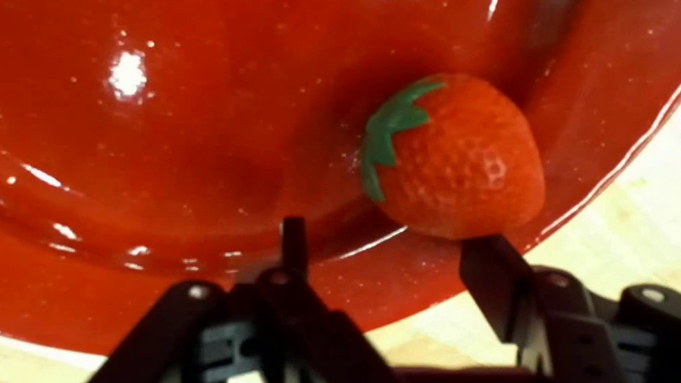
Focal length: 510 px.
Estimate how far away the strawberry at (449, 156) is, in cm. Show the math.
Physical size ≈ 4.6 cm
Edges: (361, 172), (534, 142)
Size in the image = √((534 − 361)² + (172 − 142)²) = 176 px
Distance from the camera = focal length × physical size ÷ size in the image = 510 × 4.6 ÷ 176 = 13.3 cm
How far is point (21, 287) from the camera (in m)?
0.17
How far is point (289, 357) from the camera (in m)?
0.10
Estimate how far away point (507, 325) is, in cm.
13.7
